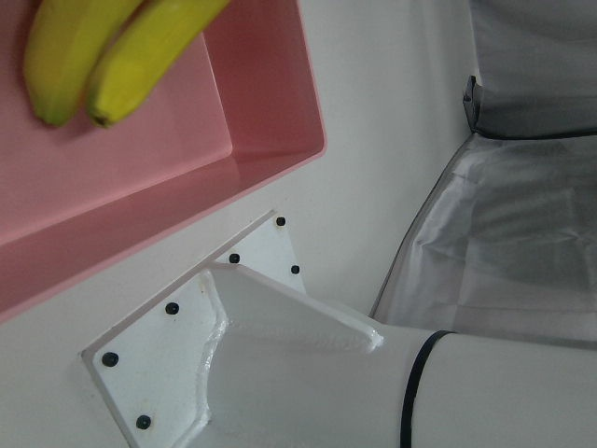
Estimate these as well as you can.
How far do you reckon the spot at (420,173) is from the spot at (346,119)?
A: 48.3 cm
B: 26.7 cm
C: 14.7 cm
B
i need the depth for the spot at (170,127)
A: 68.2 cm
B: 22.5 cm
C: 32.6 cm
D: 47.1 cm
C
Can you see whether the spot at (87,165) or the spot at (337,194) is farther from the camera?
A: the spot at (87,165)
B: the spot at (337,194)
B
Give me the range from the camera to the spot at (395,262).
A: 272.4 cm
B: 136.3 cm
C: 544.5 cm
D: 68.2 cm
D
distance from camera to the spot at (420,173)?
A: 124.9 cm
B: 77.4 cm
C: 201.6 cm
B
